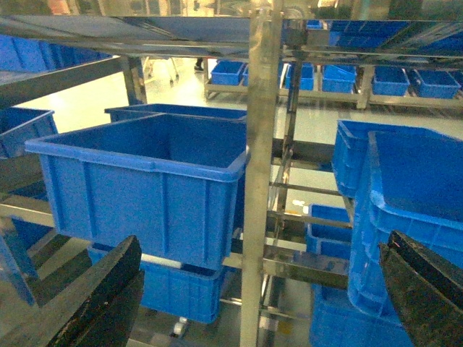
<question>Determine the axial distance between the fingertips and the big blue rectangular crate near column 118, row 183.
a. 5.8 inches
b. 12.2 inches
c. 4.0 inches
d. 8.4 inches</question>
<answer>b</answer>
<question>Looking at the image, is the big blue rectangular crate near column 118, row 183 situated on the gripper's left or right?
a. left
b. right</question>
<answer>a</answer>
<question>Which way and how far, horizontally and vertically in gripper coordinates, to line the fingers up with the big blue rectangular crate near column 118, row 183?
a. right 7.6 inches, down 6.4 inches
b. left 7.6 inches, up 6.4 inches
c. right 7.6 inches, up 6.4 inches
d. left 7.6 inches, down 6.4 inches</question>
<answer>d</answer>
